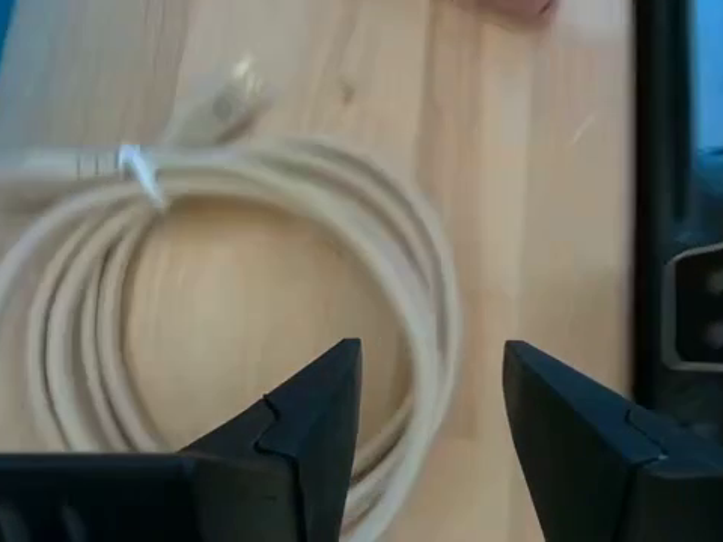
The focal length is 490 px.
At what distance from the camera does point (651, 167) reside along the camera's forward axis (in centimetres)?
19.9

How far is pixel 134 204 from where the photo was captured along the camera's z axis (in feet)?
0.553

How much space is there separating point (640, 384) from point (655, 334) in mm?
21

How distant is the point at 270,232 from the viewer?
182mm

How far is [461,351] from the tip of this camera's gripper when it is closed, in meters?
0.072

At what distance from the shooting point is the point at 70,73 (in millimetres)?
186

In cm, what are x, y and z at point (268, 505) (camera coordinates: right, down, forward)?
(-0.9, 2.4, 4.9)

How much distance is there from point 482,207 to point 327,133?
0.224ft

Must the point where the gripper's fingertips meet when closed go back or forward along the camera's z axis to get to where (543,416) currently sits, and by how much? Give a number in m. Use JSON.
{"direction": "back", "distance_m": 0.027}

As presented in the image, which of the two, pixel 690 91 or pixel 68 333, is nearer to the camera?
pixel 68 333

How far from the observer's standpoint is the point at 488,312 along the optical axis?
18.5 centimetres

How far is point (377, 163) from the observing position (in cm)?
18.7

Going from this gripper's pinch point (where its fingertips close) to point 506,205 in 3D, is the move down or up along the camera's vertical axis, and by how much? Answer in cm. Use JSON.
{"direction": "up", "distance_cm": 4.7}

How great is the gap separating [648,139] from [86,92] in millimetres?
226

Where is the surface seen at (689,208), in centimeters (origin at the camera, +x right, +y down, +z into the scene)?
(13.2, -2.5, 18.8)

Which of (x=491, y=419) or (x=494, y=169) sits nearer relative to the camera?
(x=491, y=419)

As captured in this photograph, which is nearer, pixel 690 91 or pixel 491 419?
pixel 491 419

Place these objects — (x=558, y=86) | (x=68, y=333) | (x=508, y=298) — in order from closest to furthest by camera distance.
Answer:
1. (x=68, y=333)
2. (x=508, y=298)
3. (x=558, y=86)

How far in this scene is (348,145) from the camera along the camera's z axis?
0.190 meters

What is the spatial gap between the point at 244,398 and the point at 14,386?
0.240ft

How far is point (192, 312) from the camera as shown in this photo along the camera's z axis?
0.173 meters

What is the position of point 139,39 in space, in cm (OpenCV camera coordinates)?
(-8.6, -8.9, 19.2)

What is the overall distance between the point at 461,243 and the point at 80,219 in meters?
0.136

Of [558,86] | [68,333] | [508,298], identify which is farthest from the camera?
[558,86]

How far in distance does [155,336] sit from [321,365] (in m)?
0.102

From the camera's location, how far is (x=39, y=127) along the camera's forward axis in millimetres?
181

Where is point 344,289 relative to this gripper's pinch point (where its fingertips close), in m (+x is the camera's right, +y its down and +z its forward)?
(-0.022, -0.013, 0.072)
